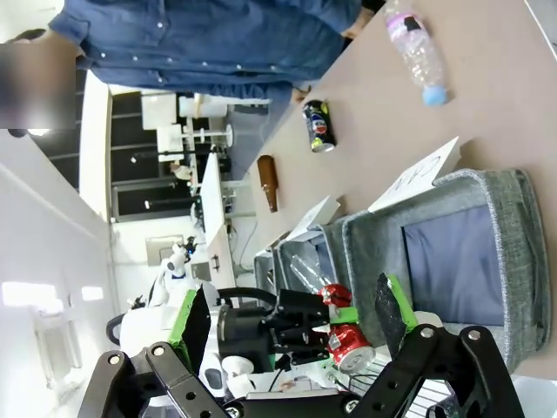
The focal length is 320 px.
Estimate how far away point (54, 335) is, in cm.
235.9
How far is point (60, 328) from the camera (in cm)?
254.1
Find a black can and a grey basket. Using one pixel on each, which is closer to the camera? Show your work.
Black can: at (316, 109), depth ≈ 67.8 cm
Grey basket: at (372, 246), depth ≈ 51.6 cm
Compare the depths: 51.6 < 67.8
Closer: grey basket
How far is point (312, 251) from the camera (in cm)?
81.6
